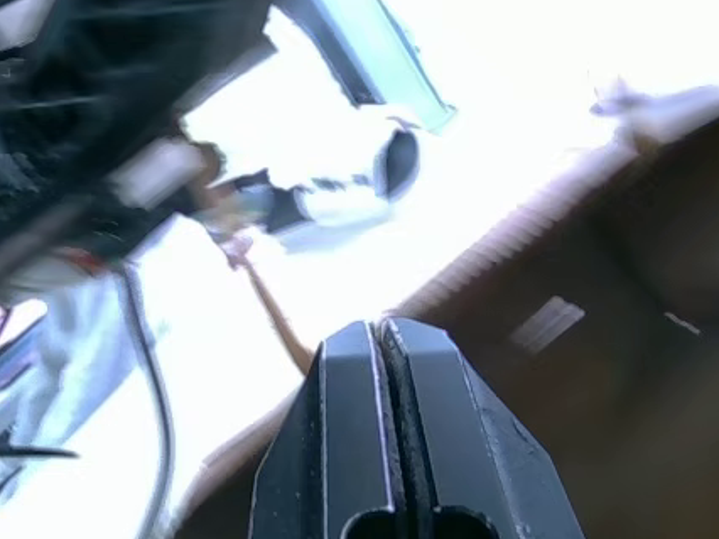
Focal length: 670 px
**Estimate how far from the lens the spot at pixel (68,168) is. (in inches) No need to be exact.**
I'd estimate 4 inches.

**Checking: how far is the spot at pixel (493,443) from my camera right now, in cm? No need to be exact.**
I'd estimate 7 centimeters.

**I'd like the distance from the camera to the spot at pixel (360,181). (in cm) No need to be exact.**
That's 64 centimeters.

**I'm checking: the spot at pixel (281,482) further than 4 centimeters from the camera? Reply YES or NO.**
YES

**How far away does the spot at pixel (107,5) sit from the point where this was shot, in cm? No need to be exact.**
Roughly 12 centimeters from the viewpoint.

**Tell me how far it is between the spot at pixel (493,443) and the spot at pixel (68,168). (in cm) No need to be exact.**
Around 9 centimeters, point to point.

